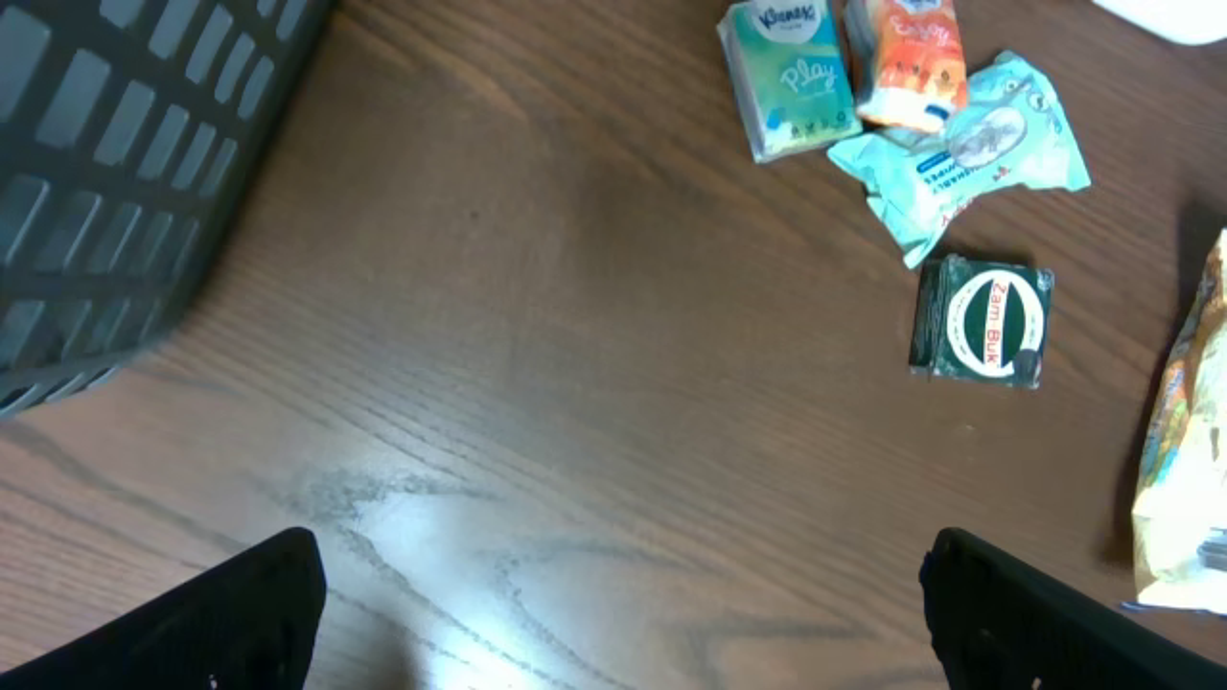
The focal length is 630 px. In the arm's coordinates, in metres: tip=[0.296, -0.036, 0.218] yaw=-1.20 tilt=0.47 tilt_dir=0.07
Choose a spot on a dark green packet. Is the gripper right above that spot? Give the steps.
Dark green packet: at (982, 299)
Where the gripper would land: (551, 406)
Error right in the image ≈ 0.222 m
Error up in the image ≈ 0.057 m
Image right, in the arm's axes = (cos(yaw), sin(yaw)) = (cos(-1.20), sin(-1.20)) = (0.362, -0.932)
Image up, in the arm's axes = (-sin(yaw), cos(yaw)) = (0.932, 0.362)
Move = error right × image right + error up × image up = 0.222 × (0.362, -0.932) + 0.057 × (0.932, 0.362) = (0.133, -0.186) m
New position = tip + move = (0.296, -0.036) + (0.133, -0.186) = (0.429, -0.222) m
Distance to move = √(0.133² + (-0.186)²) = 0.229 m
Lined up (within 0.02 m)? 0.229 ≥ 0.02, so no
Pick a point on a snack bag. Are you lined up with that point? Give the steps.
Snack bag: at (905, 39)
Where the gripper would land: (551, 406)
Error right in the image ≈ 0.161 m
Error up in the image ≈ 0.177 m
Image right, in the arm's axes = (cos(yaw), sin(yaw)) = (cos(-1.20), sin(-1.20)) = (0.362, -0.932)
Image up, in the arm's axes = (-sin(yaw), cos(yaw)) = (0.932, 0.362)
Move = error right × image right + error up × image up = 0.161 × (0.362, -0.932) + 0.177 × (0.932, 0.362) = (0.223, -0.086) m
New position = tip + move = (0.296, -0.036) + (0.223, -0.086) = (0.519, -0.122) m
Distance to move = √(0.223² + (-0.086)²) = 0.239 m
Lined up (within 0.02 m)? 0.239 ≥ 0.02, so no
